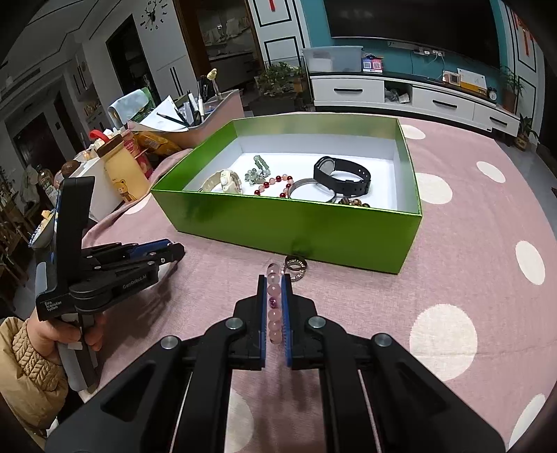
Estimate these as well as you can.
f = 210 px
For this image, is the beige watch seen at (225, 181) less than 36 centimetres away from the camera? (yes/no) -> yes
